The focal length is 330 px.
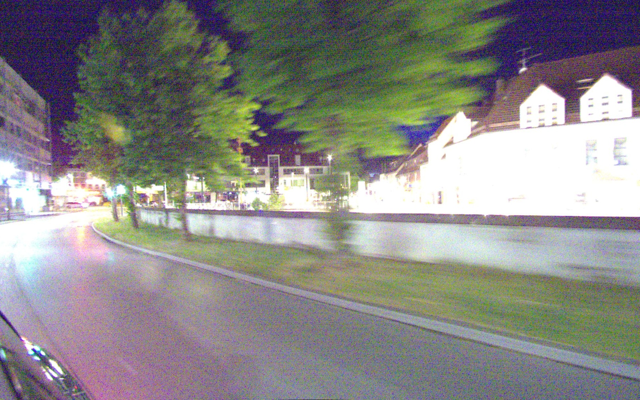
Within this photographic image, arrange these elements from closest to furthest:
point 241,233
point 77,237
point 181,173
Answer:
point 181,173
point 241,233
point 77,237

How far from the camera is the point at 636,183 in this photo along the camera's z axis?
1992 cm

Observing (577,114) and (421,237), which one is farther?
(577,114)

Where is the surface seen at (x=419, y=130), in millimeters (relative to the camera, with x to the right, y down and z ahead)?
(2252, -1424, 7140)

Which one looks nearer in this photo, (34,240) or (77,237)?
(34,240)

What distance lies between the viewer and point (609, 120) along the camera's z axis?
24.7 m

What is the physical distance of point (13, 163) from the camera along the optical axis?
3756 centimetres

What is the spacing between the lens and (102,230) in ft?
61.2

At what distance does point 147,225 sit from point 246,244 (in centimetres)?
1301

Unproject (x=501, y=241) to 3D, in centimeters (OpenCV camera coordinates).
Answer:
(324, 73, 580)

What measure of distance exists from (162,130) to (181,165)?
1.22m

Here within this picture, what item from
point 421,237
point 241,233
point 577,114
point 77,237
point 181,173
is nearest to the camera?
point 421,237

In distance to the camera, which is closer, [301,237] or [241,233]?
[301,237]

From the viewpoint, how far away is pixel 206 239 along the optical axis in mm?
13249

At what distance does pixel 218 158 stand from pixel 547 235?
9579 mm

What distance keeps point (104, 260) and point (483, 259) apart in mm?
9704

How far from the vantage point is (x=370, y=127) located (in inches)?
275

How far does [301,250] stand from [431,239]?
3.74 m

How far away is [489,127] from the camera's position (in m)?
29.2

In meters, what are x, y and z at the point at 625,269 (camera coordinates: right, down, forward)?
(4.44, 0.98, 4.76)

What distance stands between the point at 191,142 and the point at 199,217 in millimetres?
3266

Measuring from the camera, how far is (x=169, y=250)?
35.1 feet

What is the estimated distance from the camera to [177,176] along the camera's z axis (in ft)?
35.2
